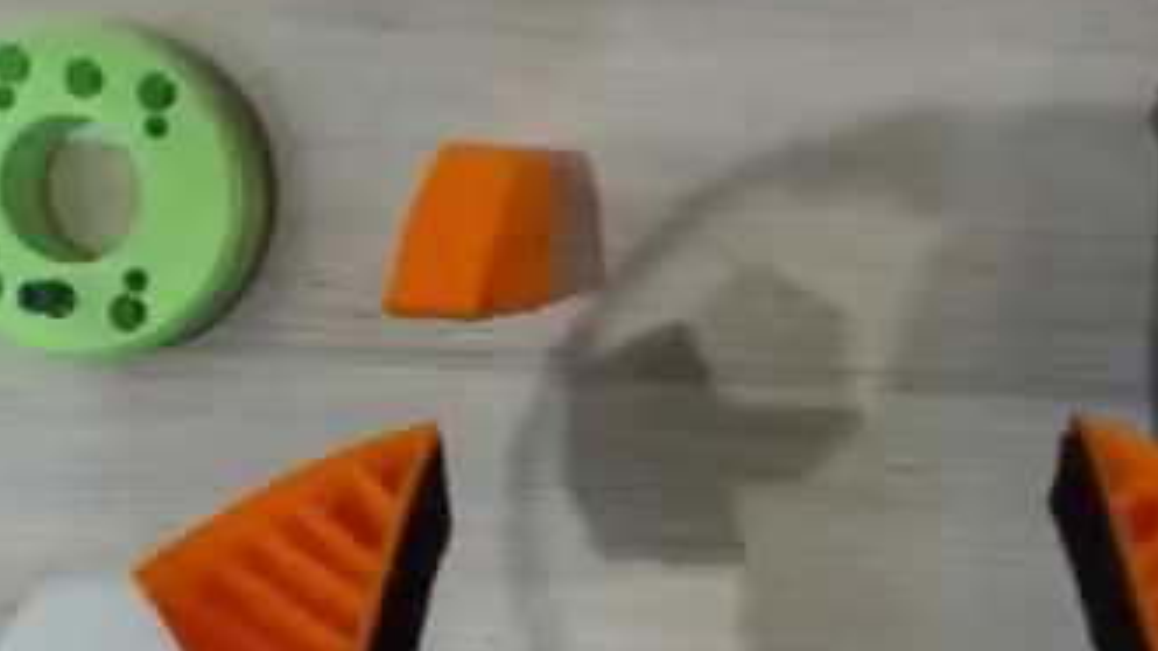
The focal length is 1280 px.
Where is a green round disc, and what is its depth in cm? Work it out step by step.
Position in the image: (61, 78)
Edges: (89, 22), (89, 355)
Size in the image = 355 − 22 = 333 px
Physical size ≈ 8.6 cm
Distance from the camera = focal length × physical size / size in the image = 1280 × 8.6 / 333 = 33.1 cm
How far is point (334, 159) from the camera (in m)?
0.350
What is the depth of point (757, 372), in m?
0.352
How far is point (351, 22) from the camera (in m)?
0.346
